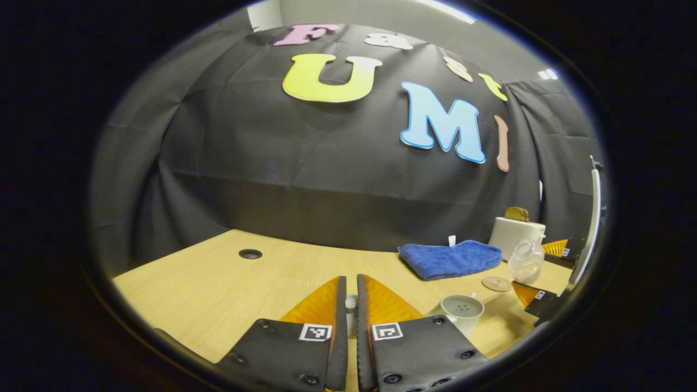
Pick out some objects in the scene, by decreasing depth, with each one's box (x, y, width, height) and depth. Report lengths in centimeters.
- colorful letter: [400, 82, 86, 81]; 50.3 cm
- colorful letter: [283, 54, 99, 48]; 43.1 cm
- blue towel: [398, 240, 105, 40]; 41.1 cm

